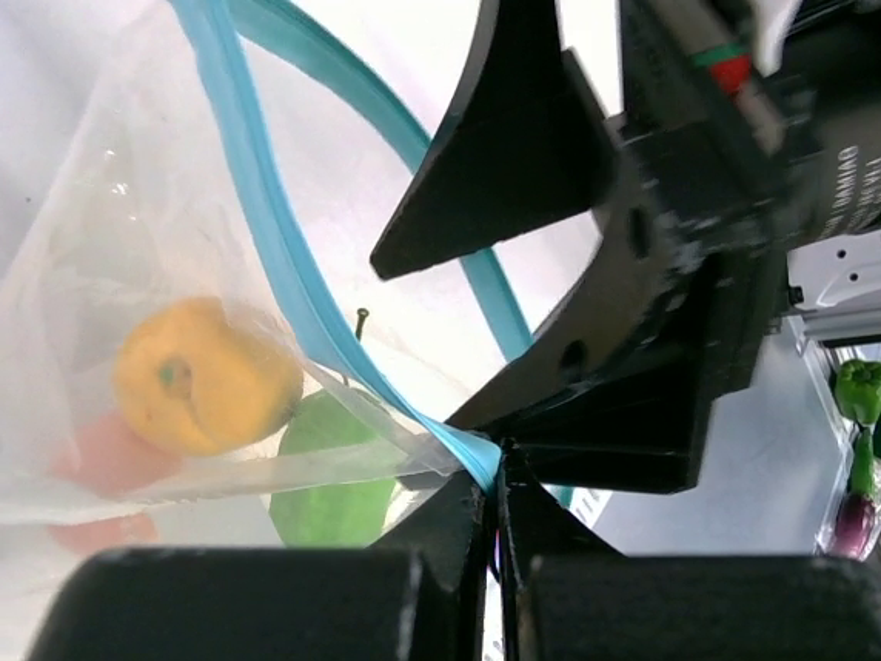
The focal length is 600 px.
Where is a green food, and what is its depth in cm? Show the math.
Position in the image: (864, 384)
Edge pixels: (847, 418), (875, 362)
Span in the image = √((875 − 847)² + (418 − 362)²) = 63 px
True span ≈ 9.2 cm
Distance from the camera = focal length × true span ÷ span in the image = 600 × 9.2 ÷ 63 = 87.6 cm
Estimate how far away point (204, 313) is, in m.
0.295
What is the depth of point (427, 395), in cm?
39.8
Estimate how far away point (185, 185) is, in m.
0.300
